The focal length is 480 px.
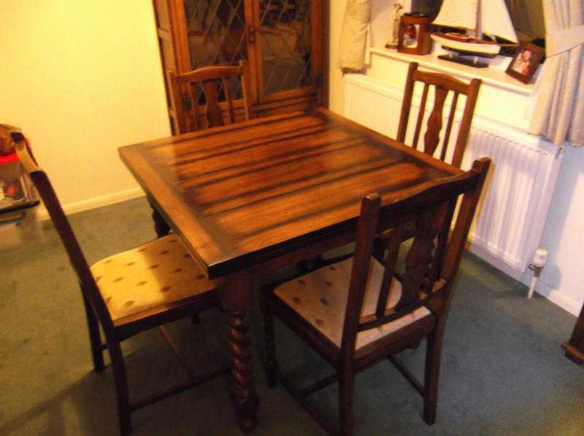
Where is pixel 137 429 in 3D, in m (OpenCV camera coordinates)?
(-0.53, 0.72, 1.63)

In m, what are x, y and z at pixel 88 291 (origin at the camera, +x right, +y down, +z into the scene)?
(-0.57, 0.21, 1.34)

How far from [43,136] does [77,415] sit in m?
1.78

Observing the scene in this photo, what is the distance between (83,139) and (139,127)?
0.34 meters

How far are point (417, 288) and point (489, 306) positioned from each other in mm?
1014

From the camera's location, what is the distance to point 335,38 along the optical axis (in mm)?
3119

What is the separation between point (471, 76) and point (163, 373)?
1892 mm

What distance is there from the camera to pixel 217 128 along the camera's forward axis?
210 cm

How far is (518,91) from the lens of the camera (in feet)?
6.73

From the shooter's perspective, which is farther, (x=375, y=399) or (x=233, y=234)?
(x=375, y=399)

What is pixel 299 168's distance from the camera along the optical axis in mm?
1713

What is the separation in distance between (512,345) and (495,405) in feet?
1.13

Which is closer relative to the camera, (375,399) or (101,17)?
(375,399)

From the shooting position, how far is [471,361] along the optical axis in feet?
6.09

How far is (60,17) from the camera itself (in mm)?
2623

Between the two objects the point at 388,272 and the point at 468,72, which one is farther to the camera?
the point at 468,72

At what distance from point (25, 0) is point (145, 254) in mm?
1749

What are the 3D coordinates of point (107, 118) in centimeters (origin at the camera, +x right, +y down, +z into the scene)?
(-114, -62, 296)

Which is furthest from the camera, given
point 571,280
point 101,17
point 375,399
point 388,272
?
point 101,17

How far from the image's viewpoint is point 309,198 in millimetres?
1495

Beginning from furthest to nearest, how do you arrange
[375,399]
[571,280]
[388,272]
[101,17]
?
1. [101,17]
2. [571,280]
3. [375,399]
4. [388,272]

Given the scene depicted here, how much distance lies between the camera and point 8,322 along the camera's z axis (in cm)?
212

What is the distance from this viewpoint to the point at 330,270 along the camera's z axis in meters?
1.64
